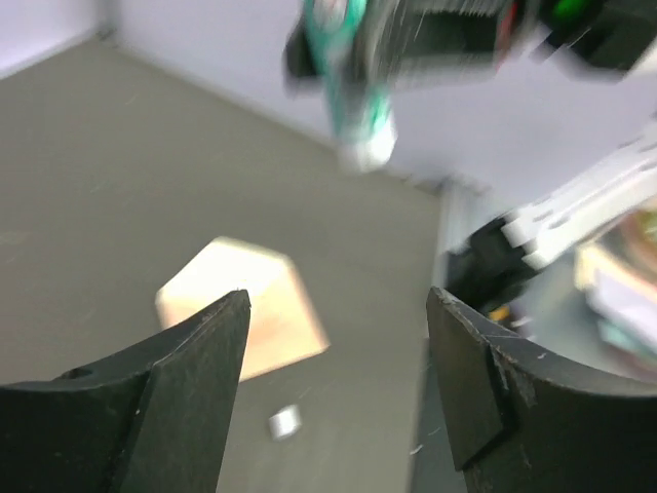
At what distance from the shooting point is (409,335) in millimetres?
532

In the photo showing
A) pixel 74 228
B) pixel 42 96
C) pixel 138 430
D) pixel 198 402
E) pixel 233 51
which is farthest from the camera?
pixel 233 51

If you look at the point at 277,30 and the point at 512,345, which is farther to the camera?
the point at 277,30

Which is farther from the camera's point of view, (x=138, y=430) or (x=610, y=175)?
(x=610, y=175)

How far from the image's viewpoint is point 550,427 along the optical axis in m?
0.065

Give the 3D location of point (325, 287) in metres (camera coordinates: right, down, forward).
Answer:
(-0.010, 0.053, 0.538)

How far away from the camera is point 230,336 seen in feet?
0.411

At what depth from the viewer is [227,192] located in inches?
23.13

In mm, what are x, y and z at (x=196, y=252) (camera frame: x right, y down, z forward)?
(-173, 6, 506)

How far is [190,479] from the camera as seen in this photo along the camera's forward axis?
0.095 meters

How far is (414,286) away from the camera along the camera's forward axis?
0.592 m

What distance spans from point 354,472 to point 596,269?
2.078ft

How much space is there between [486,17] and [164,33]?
0.780 metres

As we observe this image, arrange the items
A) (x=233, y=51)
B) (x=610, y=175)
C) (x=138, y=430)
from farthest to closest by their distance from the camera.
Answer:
(x=233, y=51) → (x=610, y=175) → (x=138, y=430)

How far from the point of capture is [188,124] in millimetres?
656

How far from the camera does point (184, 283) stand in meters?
0.470

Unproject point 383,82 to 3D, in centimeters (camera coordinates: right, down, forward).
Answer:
(1.5, -4.9, 11.9)

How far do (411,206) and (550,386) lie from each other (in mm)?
662

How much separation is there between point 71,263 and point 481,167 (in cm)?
70.0

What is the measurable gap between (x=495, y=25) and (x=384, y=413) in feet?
1.336

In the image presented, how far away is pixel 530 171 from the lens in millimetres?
765

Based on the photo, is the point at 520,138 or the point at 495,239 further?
the point at 520,138
